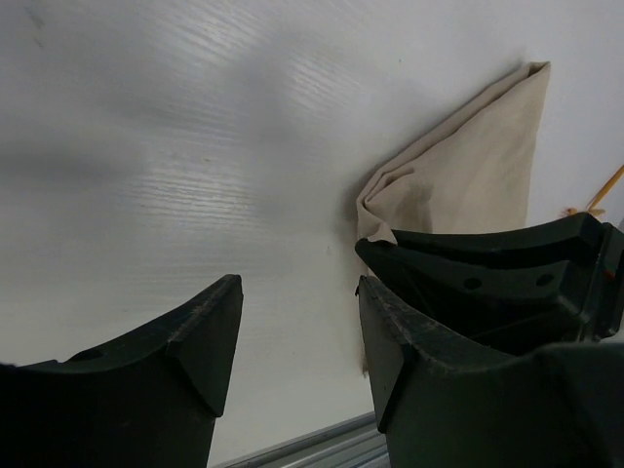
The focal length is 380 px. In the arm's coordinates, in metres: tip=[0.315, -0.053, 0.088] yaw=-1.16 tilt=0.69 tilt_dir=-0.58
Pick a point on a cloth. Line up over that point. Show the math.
Cloth: pixel (460, 179)
Where the gripper would land: (220, 208)
Error right in the picture: about 0.205 m
Error up in the picture: about -0.028 m, after correcting for the viewing angle (in raw pixels, the point is above the landing spot)
Picture right, in the arm's axes = (cos(yaw), sin(yaw)) = (cos(-1.16), sin(-1.16)) = (0.399, -0.917)
Picture up, in the arm's axes = (-sin(yaw), cos(yaw)) = (0.917, 0.399)
Move = error right * picture right + error up * picture up = 0.205 * (0.399, -0.917) + (-0.028) * (0.917, 0.399) = (0.056, -0.199) m
Goal = tip + move = (0.315, -0.053) + (0.056, -0.199) = (0.371, -0.252) m
Length of the move = sqrt(0.056^2 + (-0.199)^2) = 0.207 m
Lined up to begin with (within 0.02 m)? 0.207 >= 0.02, so no
